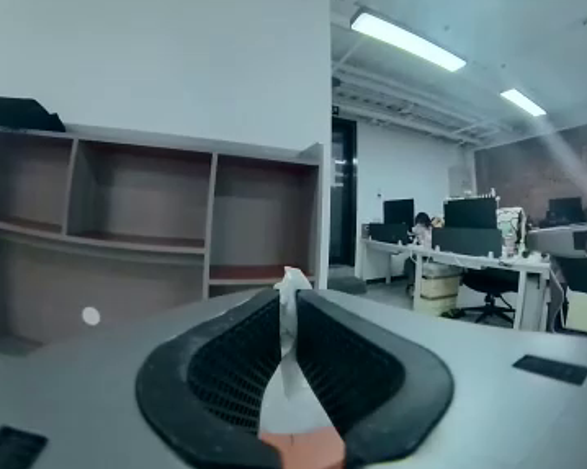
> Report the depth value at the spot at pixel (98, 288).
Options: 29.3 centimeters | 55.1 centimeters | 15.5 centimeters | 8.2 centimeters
55.1 centimeters
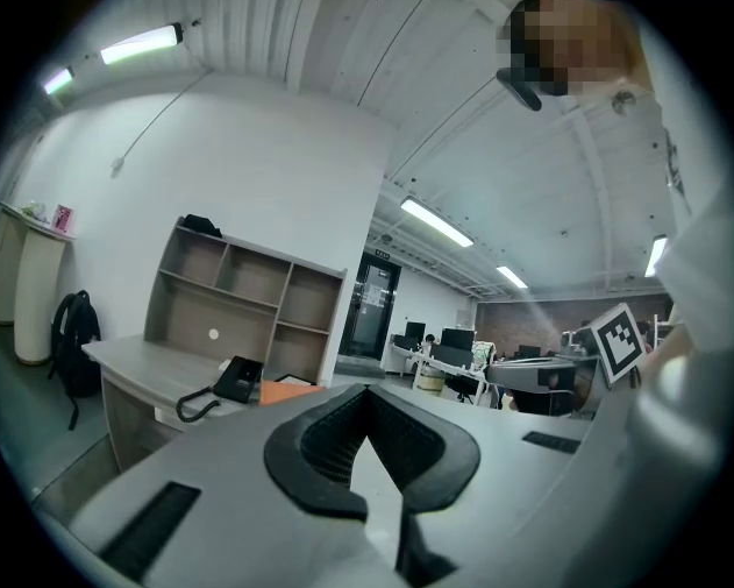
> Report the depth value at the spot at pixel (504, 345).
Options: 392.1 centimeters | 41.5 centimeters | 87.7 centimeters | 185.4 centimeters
392.1 centimeters
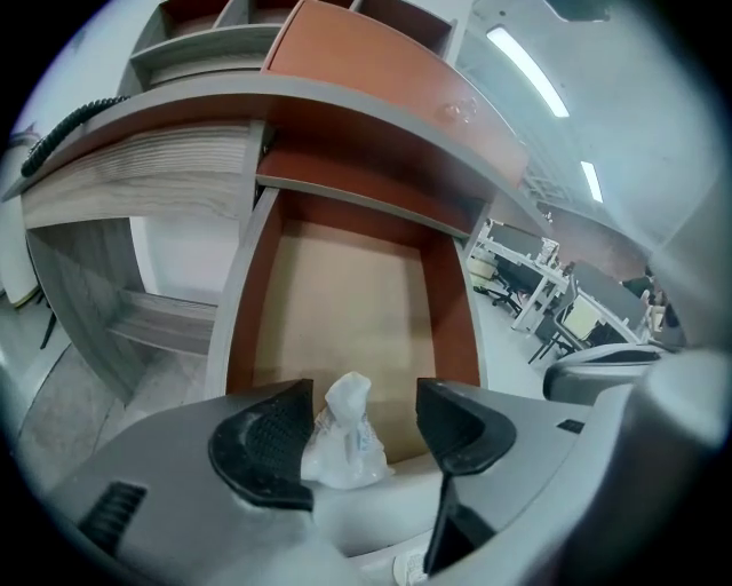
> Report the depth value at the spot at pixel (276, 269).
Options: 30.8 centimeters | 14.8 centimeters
14.8 centimeters
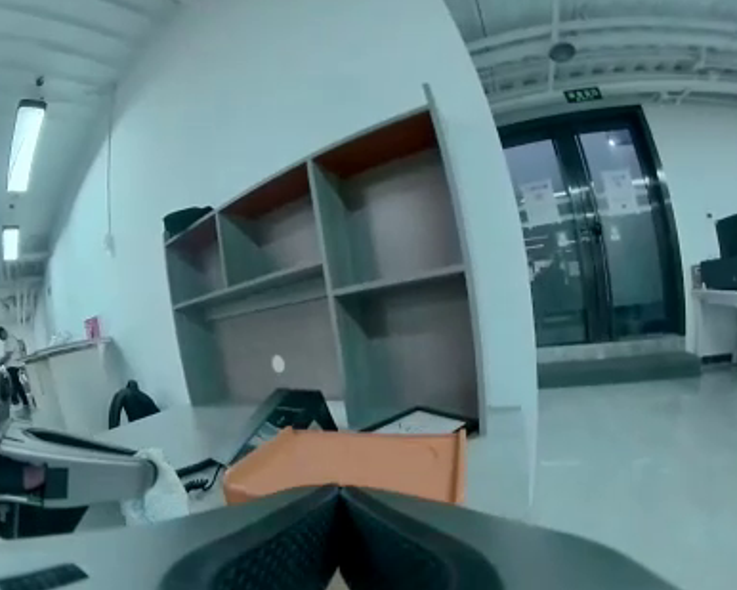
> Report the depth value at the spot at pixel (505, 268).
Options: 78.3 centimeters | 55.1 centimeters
55.1 centimeters
